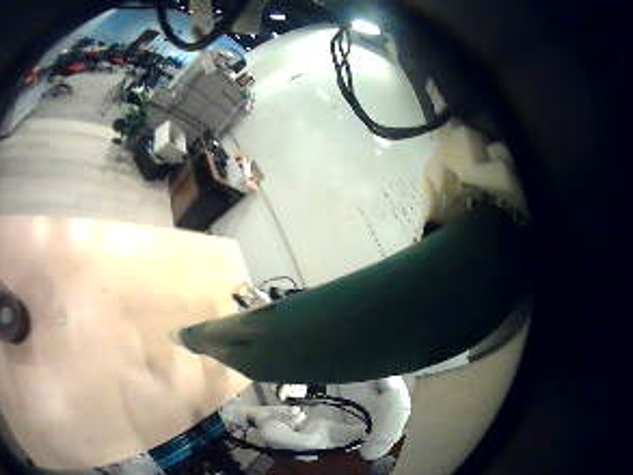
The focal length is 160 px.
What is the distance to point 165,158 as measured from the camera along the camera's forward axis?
3.606 ft

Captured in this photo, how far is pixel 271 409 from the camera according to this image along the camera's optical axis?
0.343 meters

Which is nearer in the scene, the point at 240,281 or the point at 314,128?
the point at 240,281

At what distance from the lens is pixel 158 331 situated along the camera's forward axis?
25.9 cm

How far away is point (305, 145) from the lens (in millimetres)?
1451

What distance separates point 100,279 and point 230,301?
541mm

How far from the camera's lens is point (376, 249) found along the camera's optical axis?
1.199 meters

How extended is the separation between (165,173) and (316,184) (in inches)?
64.94

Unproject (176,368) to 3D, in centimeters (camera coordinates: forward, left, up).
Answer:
(24.6, 37.8, -39.1)

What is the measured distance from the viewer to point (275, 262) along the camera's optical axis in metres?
1.329

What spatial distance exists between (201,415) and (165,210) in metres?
1.763

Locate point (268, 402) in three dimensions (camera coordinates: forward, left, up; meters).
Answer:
(1.054, 0.286, -1.622)

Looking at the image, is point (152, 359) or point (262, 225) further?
point (262, 225)

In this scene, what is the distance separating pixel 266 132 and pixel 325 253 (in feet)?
4.584

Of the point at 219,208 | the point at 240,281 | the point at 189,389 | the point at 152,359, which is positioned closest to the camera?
the point at 152,359

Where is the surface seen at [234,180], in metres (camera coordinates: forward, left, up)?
(1.274, 0.663, 0.532)

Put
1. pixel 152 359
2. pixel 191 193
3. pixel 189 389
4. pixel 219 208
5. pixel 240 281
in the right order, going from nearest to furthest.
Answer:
pixel 152 359 → pixel 189 389 → pixel 240 281 → pixel 191 193 → pixel 219 208

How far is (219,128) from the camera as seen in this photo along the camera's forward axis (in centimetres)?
160.7

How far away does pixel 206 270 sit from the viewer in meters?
0.572

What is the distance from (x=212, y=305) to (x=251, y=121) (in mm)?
2073

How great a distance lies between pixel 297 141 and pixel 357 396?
7.355 feet

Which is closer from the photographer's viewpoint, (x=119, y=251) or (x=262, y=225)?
(x=119, y=251)

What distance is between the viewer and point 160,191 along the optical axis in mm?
1202
